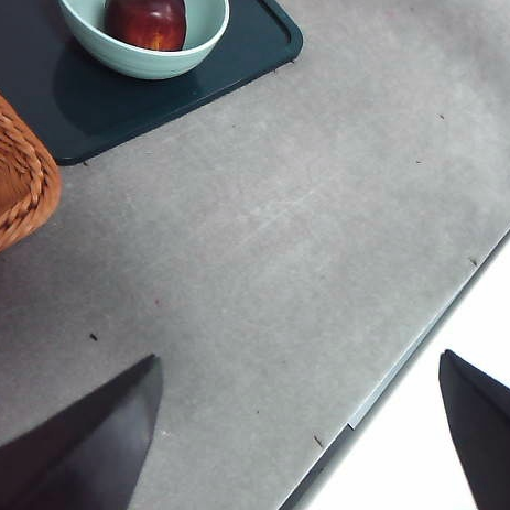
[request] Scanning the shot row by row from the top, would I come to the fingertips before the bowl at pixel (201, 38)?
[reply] no
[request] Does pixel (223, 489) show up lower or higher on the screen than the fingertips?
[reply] lower
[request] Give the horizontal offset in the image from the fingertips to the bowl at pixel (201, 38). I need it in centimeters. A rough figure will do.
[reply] 8 left
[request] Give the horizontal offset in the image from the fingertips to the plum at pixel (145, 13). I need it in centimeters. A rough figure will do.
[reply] 11 left
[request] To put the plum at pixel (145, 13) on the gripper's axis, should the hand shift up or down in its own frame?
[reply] up
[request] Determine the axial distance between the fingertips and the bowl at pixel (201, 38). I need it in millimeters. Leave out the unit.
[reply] 320
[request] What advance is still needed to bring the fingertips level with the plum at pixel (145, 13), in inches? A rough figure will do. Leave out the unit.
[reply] 11
